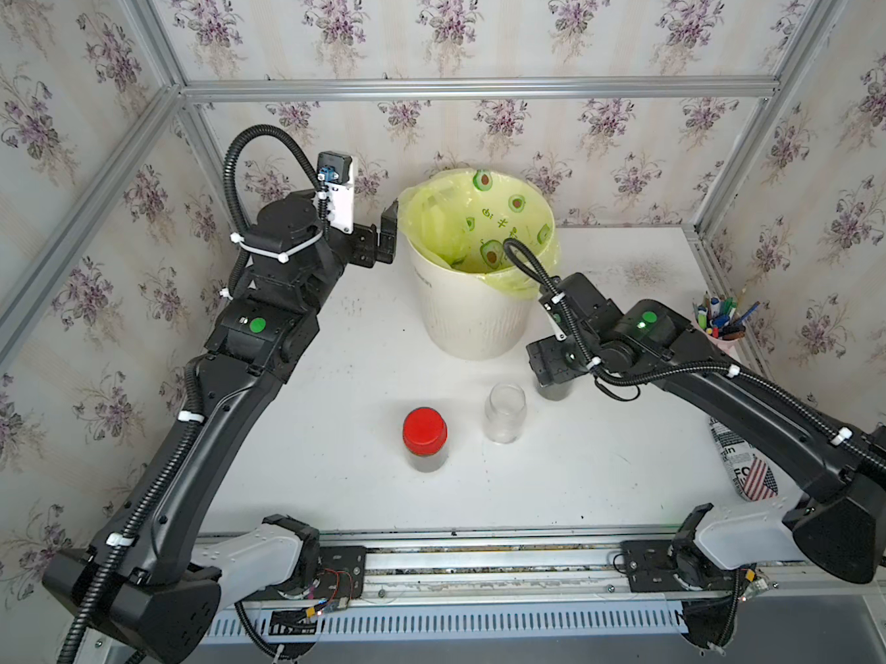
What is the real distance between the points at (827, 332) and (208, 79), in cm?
128.1
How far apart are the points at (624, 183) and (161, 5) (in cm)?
102.6
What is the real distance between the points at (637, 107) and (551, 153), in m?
0.207
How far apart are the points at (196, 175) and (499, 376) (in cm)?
79.2
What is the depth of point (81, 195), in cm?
72.3
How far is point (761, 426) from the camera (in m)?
0.451
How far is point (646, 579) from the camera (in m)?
0.739
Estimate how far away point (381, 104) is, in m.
1.029
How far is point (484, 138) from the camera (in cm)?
109.4
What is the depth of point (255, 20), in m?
0.883
